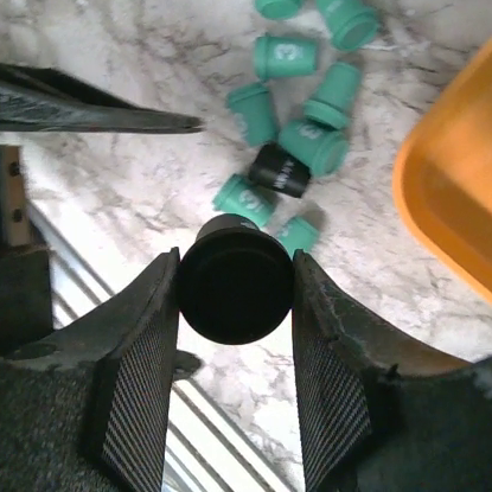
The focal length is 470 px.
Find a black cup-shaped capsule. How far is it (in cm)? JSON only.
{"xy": [234, 293], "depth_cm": 13.4}
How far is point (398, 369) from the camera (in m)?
0.062
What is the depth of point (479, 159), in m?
0.317
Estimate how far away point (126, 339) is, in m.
0.080
